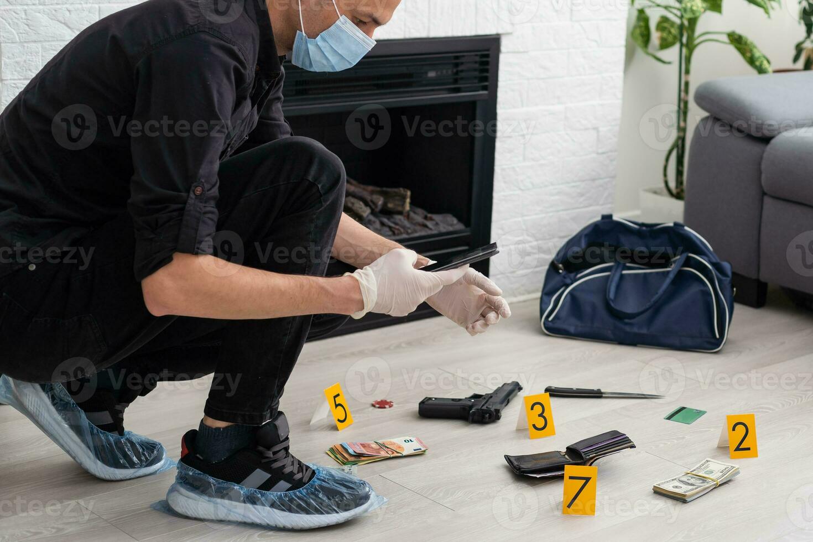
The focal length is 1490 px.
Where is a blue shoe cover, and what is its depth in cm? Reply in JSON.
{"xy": [274, 506], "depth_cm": 218.0}
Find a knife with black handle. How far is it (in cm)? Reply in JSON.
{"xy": [595, 393], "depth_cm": 274.0}
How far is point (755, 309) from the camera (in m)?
3.37
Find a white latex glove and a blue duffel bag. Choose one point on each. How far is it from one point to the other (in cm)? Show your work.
White latex glove: at (399, 284), depth ≈ 213.5 cm
Blue duffel bag: at (639, 287), depth ≈ 314.8 cm
Offset across the image ≈ 50.4 cm
Depth offset = 314.8 - 213.5 = 101.3 cm
Total distance = sqrt(offset across the image^2 + depth offset^2) = sqrt(50.4^2 + 101.3^2) = 113.1 cm
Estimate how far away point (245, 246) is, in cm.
216.5
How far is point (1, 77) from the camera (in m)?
2.63
